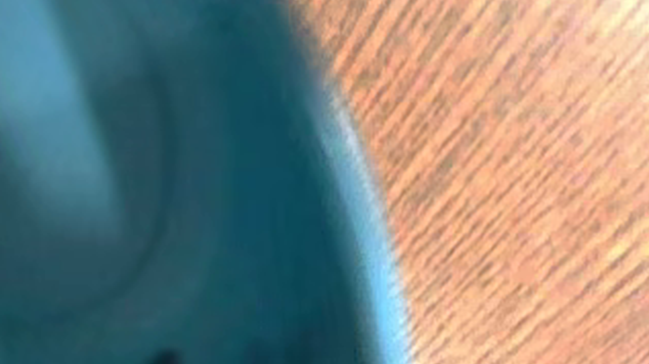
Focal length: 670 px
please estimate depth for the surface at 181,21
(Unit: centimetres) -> 10.0
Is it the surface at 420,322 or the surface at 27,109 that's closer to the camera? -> surface at 27,109
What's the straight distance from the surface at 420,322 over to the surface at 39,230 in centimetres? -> 7.3
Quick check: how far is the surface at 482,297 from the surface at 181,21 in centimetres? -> 7.4
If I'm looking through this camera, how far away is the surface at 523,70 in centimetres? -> 10.6
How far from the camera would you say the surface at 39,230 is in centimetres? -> 11.6
